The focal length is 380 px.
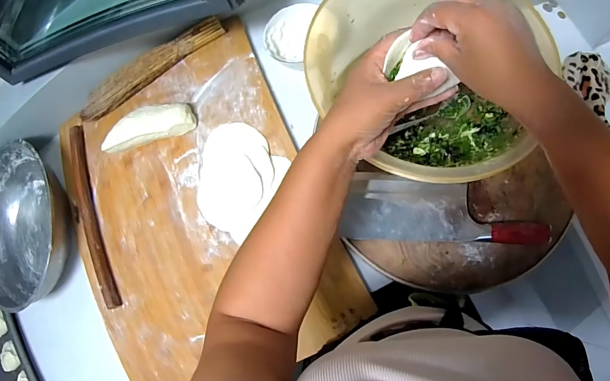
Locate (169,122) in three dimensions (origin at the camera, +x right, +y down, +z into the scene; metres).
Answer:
(-0.250, -0.115, 0.643)

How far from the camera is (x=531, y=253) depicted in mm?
466

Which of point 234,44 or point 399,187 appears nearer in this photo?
point 399,187

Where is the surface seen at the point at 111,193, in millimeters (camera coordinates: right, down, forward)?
(-390, 10, 678)

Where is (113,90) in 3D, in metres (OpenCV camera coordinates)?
(-0.401, -0.188, 0.675)

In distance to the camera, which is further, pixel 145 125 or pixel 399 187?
pixel 145 125

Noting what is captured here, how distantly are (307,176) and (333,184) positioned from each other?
0.080ft

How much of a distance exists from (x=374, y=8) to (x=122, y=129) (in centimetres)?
52.6

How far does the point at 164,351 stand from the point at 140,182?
0.31 meters

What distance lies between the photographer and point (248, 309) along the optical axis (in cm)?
33.3

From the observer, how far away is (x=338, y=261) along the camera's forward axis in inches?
22.85

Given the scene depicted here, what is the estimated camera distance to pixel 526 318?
1.17 m

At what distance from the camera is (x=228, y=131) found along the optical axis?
0.66 metres

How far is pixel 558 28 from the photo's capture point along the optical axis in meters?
0.63

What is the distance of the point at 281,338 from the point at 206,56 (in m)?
0.57

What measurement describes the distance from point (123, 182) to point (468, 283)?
0.63 m

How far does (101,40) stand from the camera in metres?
0.65

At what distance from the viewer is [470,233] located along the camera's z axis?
487 millimetres

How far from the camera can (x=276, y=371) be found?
0.30 meters

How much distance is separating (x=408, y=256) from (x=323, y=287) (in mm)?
148
